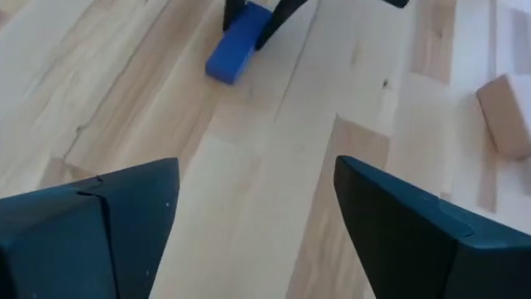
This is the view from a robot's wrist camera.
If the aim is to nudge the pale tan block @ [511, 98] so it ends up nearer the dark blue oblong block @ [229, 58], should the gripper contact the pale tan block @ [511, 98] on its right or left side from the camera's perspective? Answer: right
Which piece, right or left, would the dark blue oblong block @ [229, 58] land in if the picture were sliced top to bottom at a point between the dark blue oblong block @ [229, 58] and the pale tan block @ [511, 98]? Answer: left
